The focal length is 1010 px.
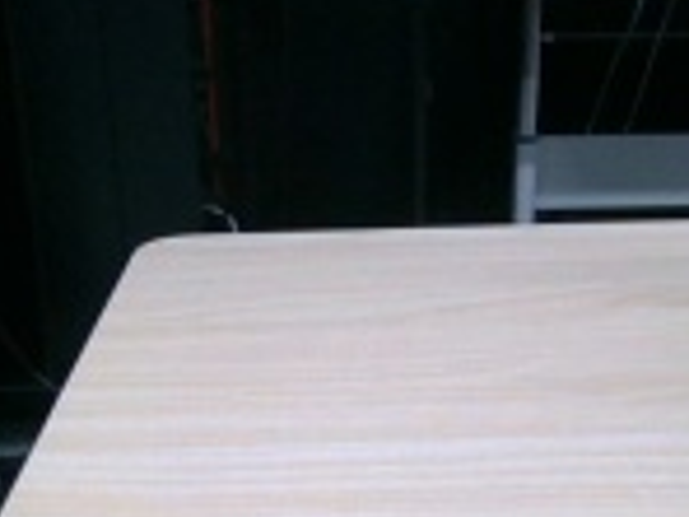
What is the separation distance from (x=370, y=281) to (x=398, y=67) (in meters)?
1.296

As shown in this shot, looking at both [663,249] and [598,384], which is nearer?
[598,384]

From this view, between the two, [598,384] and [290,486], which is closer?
[290,486]

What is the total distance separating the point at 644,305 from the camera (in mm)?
413

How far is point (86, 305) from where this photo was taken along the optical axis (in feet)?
5.309

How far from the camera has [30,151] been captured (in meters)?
1.530

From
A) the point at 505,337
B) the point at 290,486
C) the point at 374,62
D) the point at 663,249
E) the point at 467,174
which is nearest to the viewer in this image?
the point at 290,486

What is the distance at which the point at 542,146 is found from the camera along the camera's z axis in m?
2.027

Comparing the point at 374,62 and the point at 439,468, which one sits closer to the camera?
the point at 439,468

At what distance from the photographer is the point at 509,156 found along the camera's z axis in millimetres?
2017

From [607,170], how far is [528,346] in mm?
1735

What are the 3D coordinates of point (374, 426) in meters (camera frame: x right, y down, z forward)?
(0.010, 0.054, 0.321)

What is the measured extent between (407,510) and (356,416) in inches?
2.24

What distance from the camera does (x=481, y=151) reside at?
2.009 meters

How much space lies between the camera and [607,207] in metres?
2.067

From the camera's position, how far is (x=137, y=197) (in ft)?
5.174

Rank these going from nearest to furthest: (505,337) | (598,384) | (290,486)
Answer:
(290,486) → (598,384) → (505,337)

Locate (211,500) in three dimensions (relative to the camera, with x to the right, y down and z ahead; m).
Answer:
(-0.037, 0.068, 0.281)

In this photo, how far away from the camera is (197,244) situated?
0.499 m

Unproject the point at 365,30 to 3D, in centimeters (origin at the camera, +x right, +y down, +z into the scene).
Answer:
(3.6, -36.9, 169.1)

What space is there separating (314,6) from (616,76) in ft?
2.188

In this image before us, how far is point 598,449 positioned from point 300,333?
13.4 cm
